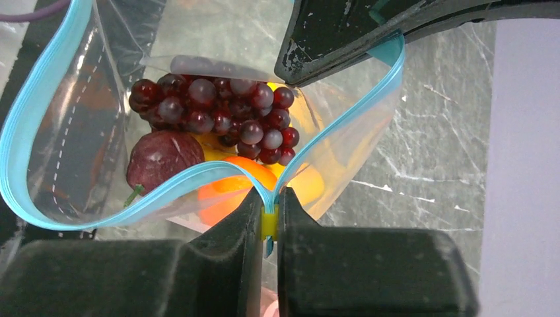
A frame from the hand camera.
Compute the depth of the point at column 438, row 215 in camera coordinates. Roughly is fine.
I'd estimate 56 centimeters.

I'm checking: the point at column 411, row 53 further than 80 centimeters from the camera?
no

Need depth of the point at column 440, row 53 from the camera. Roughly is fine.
The depth is 60 centimeters.

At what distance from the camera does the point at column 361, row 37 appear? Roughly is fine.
Its depth is about 11 centimeters.

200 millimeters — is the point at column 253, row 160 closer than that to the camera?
no

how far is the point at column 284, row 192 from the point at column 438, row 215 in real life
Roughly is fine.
About 54 centimeters apart.

